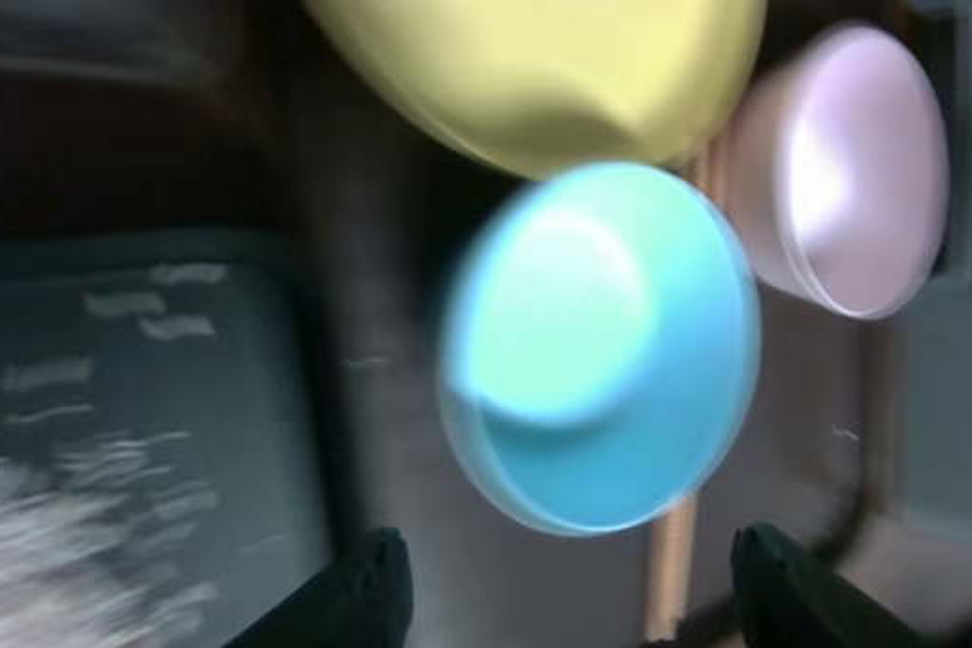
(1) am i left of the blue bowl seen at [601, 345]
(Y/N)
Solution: Y
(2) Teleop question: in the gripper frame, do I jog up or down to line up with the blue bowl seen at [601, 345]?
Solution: down
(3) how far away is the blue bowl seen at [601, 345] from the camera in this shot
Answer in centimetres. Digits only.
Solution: 24.8
